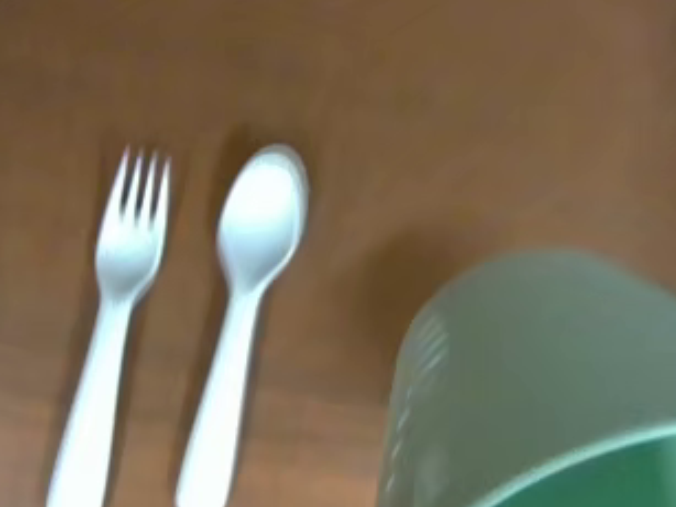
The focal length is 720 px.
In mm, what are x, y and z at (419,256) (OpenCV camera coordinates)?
(38, 2, 325)

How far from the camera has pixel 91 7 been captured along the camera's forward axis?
303 mm

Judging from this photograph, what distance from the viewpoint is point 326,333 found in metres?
0.322

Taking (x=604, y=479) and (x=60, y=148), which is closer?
(x=604, y=479)

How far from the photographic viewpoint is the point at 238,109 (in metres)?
0.312

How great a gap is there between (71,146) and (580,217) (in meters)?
0.227

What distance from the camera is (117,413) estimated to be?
1.027 feet

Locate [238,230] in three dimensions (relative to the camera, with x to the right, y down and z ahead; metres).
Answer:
(-0.042, -0.009, 0.310)

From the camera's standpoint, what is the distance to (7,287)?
1.001ft

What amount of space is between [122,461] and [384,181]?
16.9 centimetres

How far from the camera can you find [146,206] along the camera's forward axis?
305 millimetres

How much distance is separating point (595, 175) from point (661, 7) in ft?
0.272

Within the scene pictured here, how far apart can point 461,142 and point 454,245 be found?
0.153 feet

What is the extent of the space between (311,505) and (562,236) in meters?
0.172

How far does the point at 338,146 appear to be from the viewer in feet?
1.043

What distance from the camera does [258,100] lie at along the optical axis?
313 mm

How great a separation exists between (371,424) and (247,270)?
91mm

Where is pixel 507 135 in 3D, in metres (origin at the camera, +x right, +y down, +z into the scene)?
(0.078, -0.053, 0.326)

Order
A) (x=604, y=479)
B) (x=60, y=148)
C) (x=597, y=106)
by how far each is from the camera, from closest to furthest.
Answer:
(x=604, y=479)
(x=60, y=148)
(x=597, y=106)

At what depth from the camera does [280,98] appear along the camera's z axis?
0.314 m

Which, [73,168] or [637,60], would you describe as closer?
[73,168]

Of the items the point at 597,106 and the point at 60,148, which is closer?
the point at 60,148

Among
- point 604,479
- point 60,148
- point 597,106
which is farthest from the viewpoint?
point 597,106
